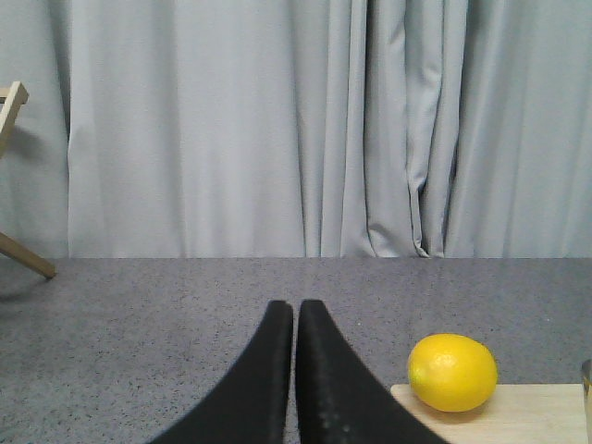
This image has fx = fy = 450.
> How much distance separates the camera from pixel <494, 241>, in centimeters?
78.6 cm.
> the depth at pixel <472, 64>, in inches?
26.8 in.
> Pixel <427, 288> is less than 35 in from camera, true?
Yes.
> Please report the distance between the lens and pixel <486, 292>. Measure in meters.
0.659 m.
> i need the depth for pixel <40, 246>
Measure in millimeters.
723 mm.
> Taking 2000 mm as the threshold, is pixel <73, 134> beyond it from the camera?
No.
